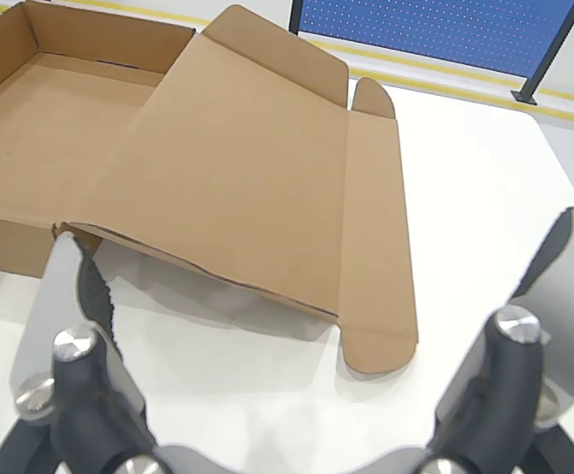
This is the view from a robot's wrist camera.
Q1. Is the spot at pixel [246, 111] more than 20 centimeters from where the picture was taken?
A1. Yes.

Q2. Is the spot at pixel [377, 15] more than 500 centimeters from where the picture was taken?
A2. No.

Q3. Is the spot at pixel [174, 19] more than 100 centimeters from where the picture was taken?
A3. Yes.

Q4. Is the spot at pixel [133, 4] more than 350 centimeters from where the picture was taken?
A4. No.

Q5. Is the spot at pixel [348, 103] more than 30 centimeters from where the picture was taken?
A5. Yes.

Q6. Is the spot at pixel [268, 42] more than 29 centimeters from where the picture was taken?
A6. Yes.

